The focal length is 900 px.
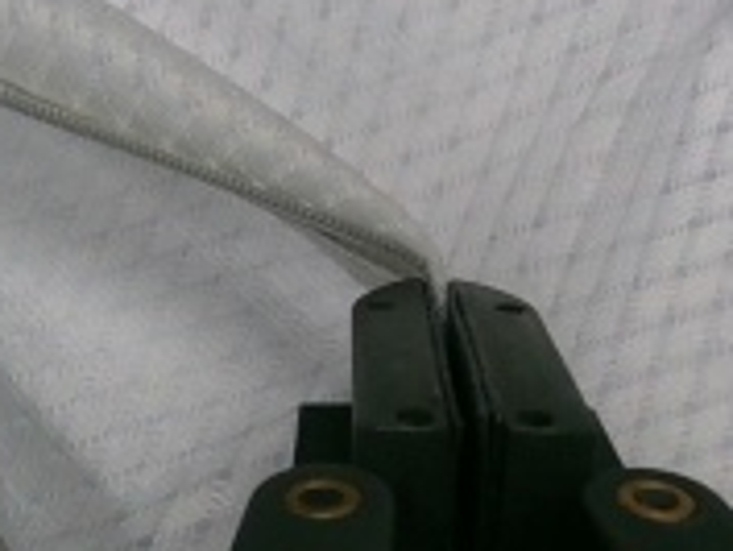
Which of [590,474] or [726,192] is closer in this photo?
[590,474]

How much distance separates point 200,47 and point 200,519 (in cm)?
7.3

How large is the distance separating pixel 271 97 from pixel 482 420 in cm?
7.5

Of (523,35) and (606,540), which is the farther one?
(523,35)

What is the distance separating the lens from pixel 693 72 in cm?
14.6

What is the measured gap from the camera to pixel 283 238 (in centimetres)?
13.7

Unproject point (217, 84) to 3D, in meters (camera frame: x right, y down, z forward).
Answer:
(-0.021, -0.027, 0.128)

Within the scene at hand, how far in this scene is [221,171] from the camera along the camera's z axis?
127 millimetres

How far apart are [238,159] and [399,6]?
42mm

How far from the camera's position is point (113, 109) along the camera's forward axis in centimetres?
12.9

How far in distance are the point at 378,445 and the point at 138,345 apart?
0.063 m

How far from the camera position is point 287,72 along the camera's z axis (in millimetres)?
141

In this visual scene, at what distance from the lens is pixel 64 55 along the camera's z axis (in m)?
0.131

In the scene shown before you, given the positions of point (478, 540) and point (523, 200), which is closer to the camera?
point (478, 540)

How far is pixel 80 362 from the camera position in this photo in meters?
0.129

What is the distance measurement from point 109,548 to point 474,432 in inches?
2.47

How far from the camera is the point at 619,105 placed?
14.4 cm

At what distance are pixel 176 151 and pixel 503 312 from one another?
0.054 meters

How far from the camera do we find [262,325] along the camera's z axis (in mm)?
133

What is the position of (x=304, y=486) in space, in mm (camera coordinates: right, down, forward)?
(-5, 17, 72)

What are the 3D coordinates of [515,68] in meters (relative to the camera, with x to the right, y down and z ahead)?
(0.023, -0.031, 0.139)
